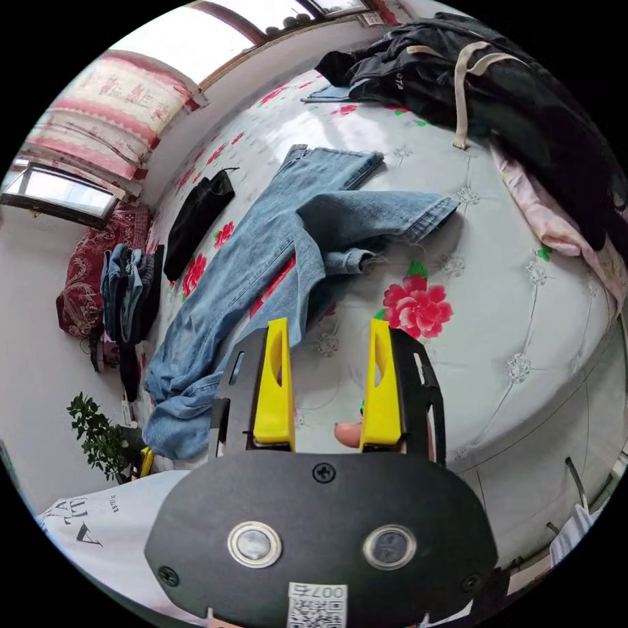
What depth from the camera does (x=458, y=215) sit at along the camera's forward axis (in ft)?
0.625

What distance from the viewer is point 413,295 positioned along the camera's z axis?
0.207m

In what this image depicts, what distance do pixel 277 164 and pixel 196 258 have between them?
13.90 inches

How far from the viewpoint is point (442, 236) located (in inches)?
7.84

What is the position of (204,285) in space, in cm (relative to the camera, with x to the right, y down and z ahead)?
(-26.7, -7.3, 42.6)

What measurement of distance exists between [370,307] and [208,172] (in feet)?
3.266

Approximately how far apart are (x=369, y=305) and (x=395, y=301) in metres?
0.033

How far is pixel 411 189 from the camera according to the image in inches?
8.97

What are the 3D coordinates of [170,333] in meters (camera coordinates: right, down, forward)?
(-0.447, 0.055, 0.499)

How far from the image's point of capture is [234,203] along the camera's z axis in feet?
1.513

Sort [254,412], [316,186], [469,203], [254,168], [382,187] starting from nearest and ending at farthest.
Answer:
[254,412] → [469,203] → [382,187] → [316,186] → [254,168]

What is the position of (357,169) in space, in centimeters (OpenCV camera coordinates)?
(7.0, -23.9, 26.1)

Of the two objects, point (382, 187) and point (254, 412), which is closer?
point (254, 412)

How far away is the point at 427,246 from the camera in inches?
8.15

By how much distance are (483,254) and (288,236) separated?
28.8 cm

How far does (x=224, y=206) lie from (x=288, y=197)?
0.892 feet

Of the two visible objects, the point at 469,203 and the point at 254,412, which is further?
the point at 469,203

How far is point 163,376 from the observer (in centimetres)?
44.4

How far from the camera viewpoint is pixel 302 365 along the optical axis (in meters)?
0.265

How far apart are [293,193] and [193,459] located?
722 millimetres

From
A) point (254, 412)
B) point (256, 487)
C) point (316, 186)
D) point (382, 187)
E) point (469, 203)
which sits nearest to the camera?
point (256, 487)

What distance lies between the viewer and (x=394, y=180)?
0.244 meters
